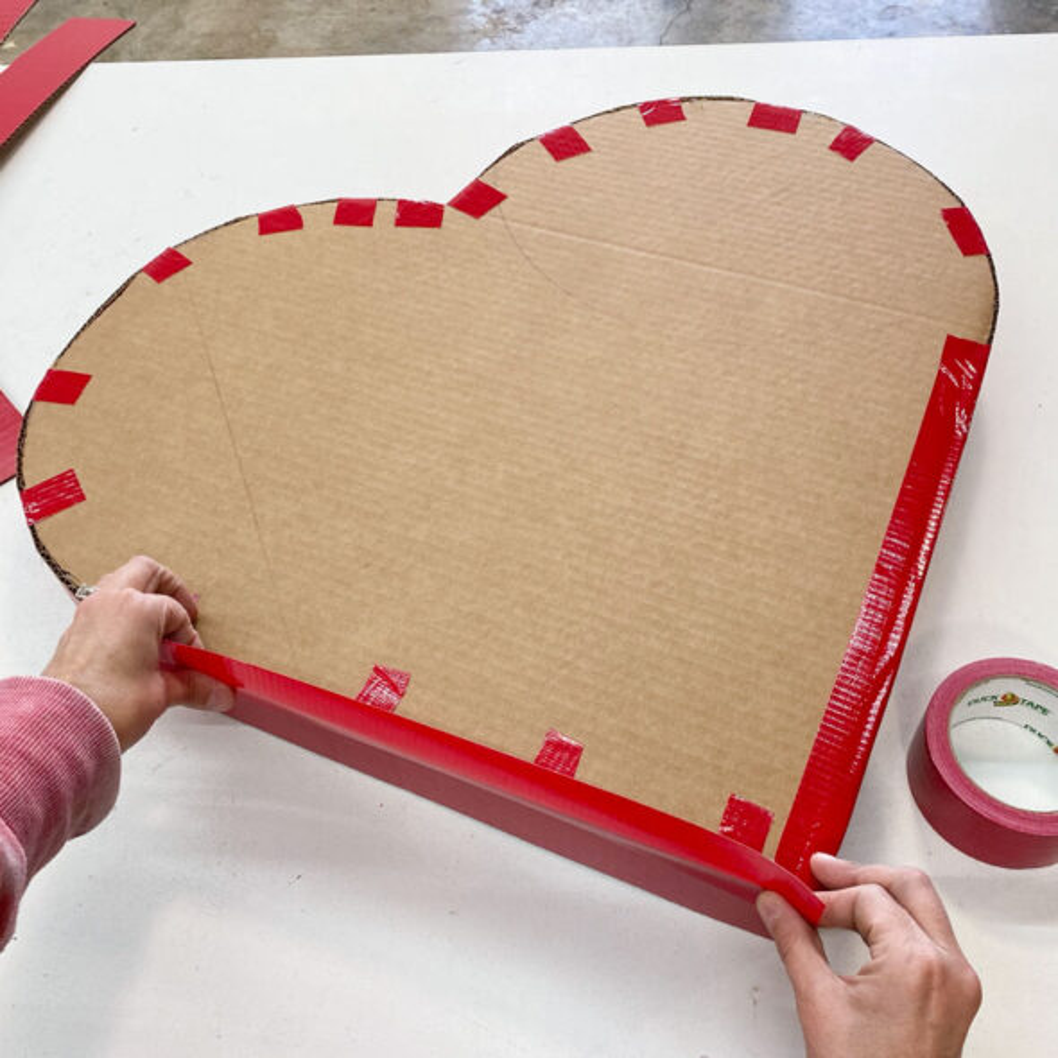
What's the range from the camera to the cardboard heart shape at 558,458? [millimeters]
838 mm
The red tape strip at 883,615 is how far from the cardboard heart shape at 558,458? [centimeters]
19.7 cm
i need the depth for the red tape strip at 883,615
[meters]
0.776 m
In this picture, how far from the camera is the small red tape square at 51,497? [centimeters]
83.4 cm
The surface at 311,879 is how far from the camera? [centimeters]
76.4 cm
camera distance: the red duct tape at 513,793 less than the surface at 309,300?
yes
